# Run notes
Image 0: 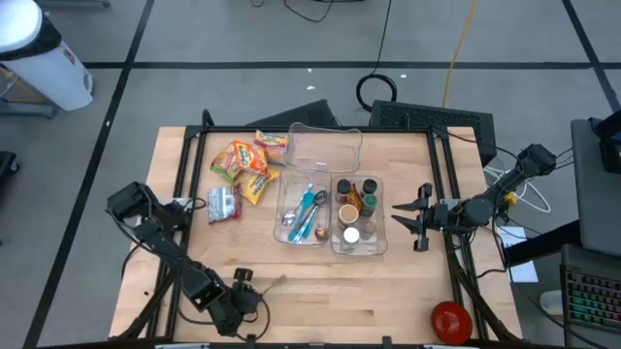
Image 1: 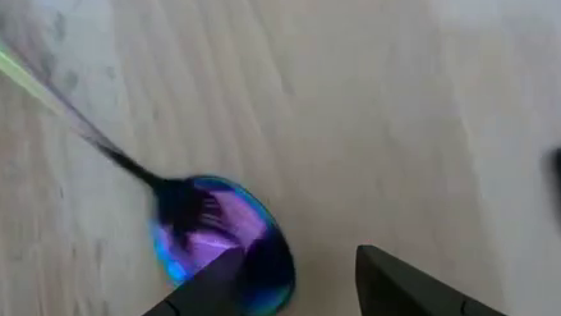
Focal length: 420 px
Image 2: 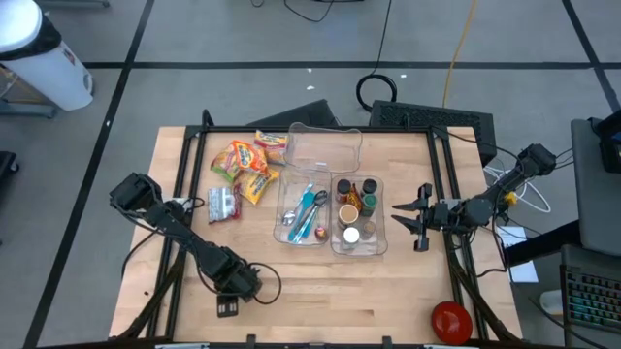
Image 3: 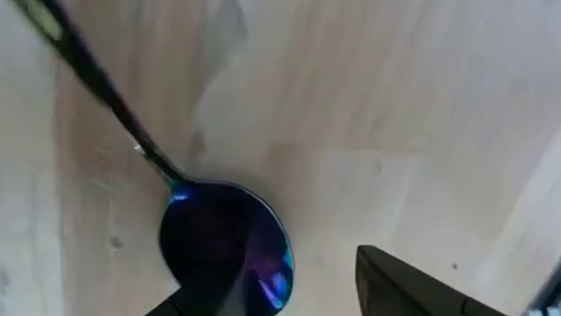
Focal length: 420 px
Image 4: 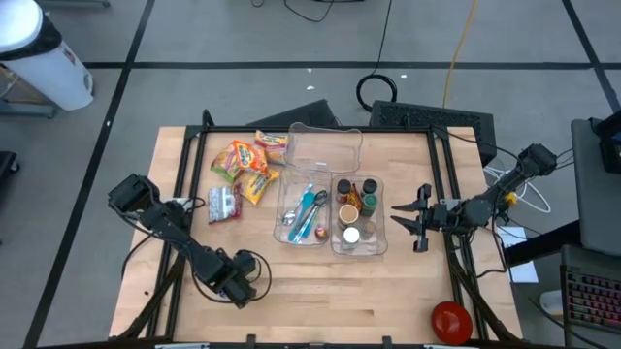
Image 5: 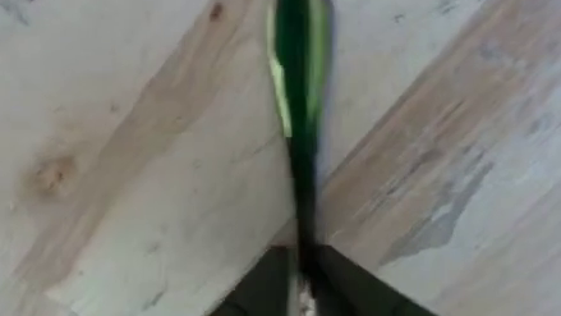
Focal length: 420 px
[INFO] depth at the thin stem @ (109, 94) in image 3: 82 millimeters.
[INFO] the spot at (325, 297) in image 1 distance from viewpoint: 116 millimeters.
